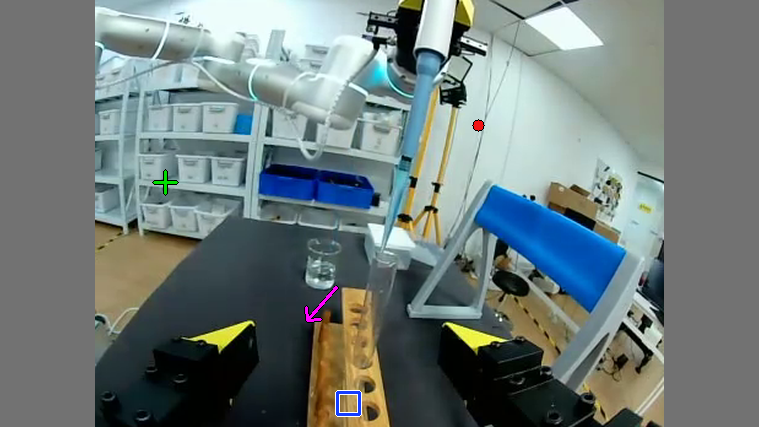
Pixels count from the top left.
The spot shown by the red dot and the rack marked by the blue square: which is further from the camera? the spot shown by the red dot
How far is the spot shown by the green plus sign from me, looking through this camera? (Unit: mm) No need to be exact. roughly 1600 mm
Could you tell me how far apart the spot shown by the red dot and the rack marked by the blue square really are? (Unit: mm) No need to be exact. roughly 2762 mm
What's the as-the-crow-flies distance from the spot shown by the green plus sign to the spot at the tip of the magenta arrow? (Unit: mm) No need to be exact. roughly 2100 mm
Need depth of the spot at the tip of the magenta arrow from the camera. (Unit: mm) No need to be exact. roughly 383 mm
